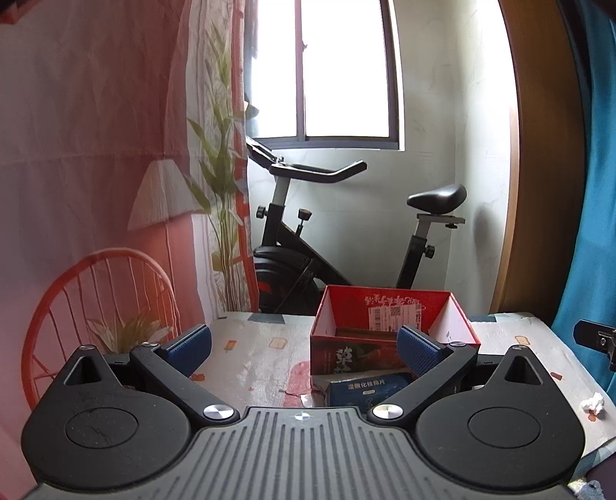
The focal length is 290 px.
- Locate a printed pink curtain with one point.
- <96, 154>
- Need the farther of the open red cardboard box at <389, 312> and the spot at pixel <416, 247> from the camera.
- the spot at pixel <416, 247>
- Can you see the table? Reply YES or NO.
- YES
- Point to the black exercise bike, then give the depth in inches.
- <304, 249>, 45.8 inches
